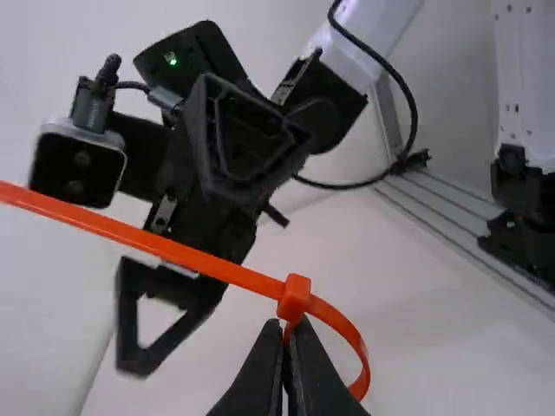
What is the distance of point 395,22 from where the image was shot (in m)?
0.26

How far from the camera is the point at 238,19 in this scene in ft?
2.49

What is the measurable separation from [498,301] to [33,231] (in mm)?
786

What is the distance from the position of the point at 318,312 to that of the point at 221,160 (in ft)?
0.24

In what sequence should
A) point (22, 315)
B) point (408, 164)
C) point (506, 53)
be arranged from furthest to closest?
1. point (408, 164)
2. point (22, 315)
3. point (506, 53)

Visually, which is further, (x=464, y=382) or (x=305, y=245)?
(x=305, y=245)

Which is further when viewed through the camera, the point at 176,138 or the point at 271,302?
the point at 271,302

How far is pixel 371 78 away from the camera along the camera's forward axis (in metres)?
0.27

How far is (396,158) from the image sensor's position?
0.88 meters

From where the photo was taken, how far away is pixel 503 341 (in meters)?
0.40

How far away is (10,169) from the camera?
0.64 metres

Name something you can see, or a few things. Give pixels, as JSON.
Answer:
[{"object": "red cable tie", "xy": [200, 261]}]

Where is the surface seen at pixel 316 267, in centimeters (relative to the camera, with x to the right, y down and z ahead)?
(6.3, 11.0, 66.7)

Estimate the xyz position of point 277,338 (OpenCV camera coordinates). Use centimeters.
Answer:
(-0.2, 2.9, 7.7)

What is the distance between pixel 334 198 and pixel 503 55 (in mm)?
621

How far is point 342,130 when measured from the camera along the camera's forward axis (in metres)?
0.27

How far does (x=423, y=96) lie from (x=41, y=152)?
893mm

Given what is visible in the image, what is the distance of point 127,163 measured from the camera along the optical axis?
208 mm
